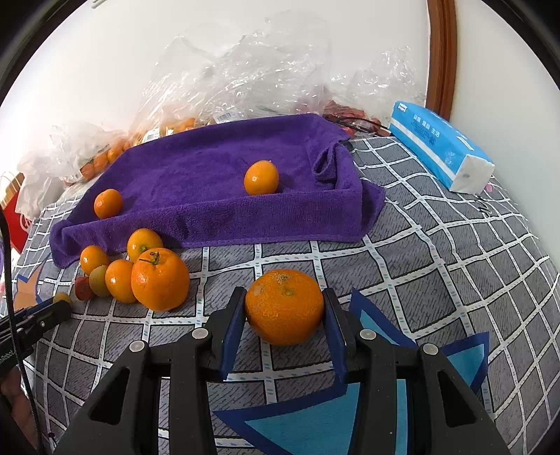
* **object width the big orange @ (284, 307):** 3.7 cm
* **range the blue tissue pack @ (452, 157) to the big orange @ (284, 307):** 23.7 cm
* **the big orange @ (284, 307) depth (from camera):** 9.3 cm
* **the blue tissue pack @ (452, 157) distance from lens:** 17.4 cm
